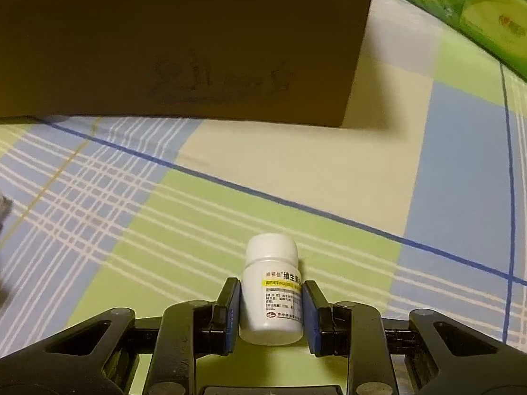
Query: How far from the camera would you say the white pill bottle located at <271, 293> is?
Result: approximately 12.6cm
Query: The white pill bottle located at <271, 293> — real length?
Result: approximately 4.5cm
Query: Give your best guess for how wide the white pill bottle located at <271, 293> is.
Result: approximately 2.2cm
